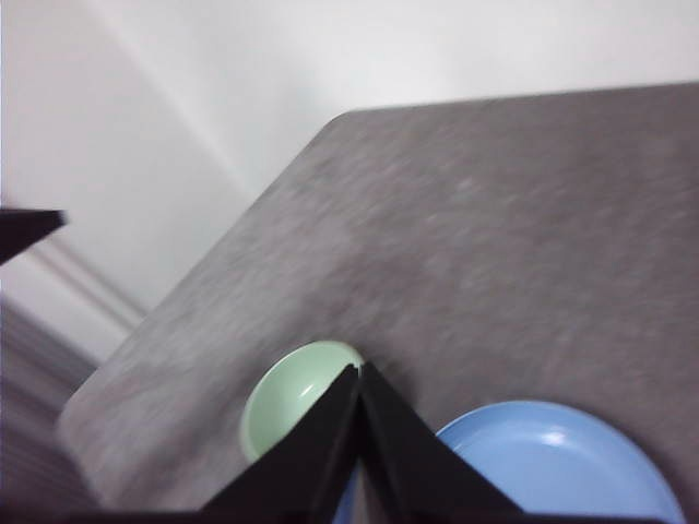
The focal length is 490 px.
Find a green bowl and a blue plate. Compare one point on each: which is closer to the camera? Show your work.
Green bowl: at (297, 381), depth: about 54.2 cm
Blue plate: at (559, 461), depth: about 38.3 cm
Depths: 38.3 < 54.2
Closer to the camera: blue plate
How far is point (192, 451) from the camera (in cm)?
57.5
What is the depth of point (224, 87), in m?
1.14
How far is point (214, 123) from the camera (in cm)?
116.8
